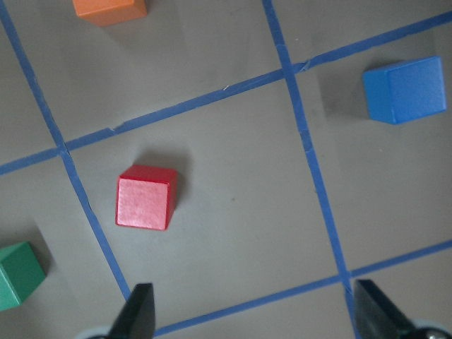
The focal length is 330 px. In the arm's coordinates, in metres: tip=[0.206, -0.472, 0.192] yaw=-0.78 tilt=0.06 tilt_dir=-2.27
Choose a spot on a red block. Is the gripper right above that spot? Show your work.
Red block: at (146, 187)
Going straight down, the gripper lands at: (237, 191)
Error right in the picture: about -0.085 m
Error up in the picture: about 0.018 m
Picture right, in the arm's axes = (cos(yaw), sin(yaw)) = (cos(-0.78), sin(-0.78)) = (0.711, -0.703)
Picture up, in the arm's axes = (-sin(yaw), cos(yaw)) = (0.703, 0.711)
Move = error right * picture right + error up * picture up = -0.085 * (0.711, -0.703) + 0.018 * (0.703, 0.711) = (-0.048, 0.073) m
New position = tip + move = (0.206, -0.472) + (-0.048, 0.073) = (0.158, -0.399) m
Distance to move = sqrt((-0.048)^2 + 0.073^2) = 0.087 m
Lined up (within 0.02 m)? 0.087 >= 0.02, so no
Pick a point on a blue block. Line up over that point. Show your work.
Blue block: at (405, 90)
Going straight down, the gripper lands at: (237, 191)
Error right in the picture: about 0.144 m
Error up in the picture: about 0.100 m
Picture right, in the arm's axes = (cos(yaw), sin(yaw)) = (cos(-0.78), sin(-0.78)) = (0.711, -0.703)
Picture up, in the arm's axes = (-sin(yaw), cos(yaw)) = (0.703, 0.711)
Move = error right * picture right + error up * picture up = 0.144 * (0.711, -0.703) + 0.100 * (0.703, 0.711) = (0.173, -0.030) m
New position = tip + move = (0.206, -0.472) + (0.173, -0.030) = (0.379, -0.502) m
Distance to move = sqrt(0.173^2 + (-0.030)^2) = 0.176 m
Lined up before the move (within 0.02 m)? 0.176 >= 0.02, so no
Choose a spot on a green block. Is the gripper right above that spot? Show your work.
Green block: at (22, 275)
Going straight down, the gripper lands at: (237, 191)
Error right in the picture: about -0.227 m
Error up in the picture: about -0.078 m
Picture right, in the arm's axes = (cos(yaw), sin(yaw)) = (cos(-0.78), sin(-0.78)) = (0.711, -0.703)
Picture up, in the arm's axes = (-sin(yaw), cos(yaw)) = (0.703, 0.711)
Move = error right * picture right + error up * picture up = -0.227 * (0.711, -0.703) + (-0.078) * (0.703, 0.711) = (-0.216, 0.104) m
New position = tip + move = (0.206, -0.472) + (-0.216, 0.104) = (-0.010, -0.368) m
Distance to move = sqrt((-0.216)^2 + 0.104^2) = 0.240 m
Lined up (within 0.02 m)? 0.240 >= 0.02, so no
